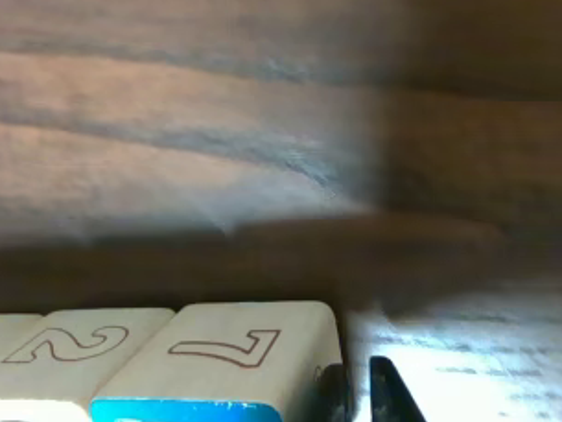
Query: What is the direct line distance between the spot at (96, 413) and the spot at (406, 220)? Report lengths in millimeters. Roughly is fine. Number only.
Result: 57
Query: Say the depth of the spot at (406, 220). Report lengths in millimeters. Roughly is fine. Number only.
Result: 102
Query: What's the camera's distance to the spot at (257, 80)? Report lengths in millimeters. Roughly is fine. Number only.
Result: 104
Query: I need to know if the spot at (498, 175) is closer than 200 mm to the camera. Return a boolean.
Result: True
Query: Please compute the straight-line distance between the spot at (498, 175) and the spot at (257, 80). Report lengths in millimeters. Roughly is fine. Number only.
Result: 44
